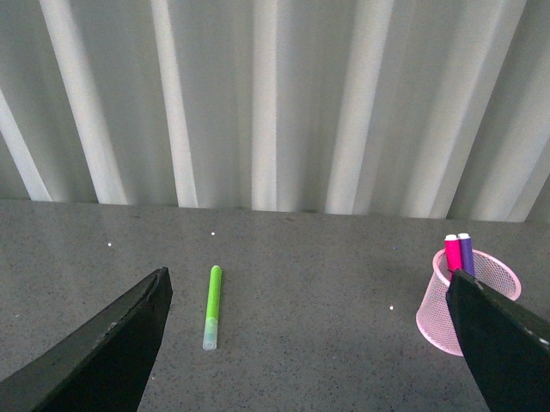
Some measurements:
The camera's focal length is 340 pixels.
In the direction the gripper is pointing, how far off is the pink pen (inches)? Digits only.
9.2
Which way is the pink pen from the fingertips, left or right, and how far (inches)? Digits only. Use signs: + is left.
-7.4
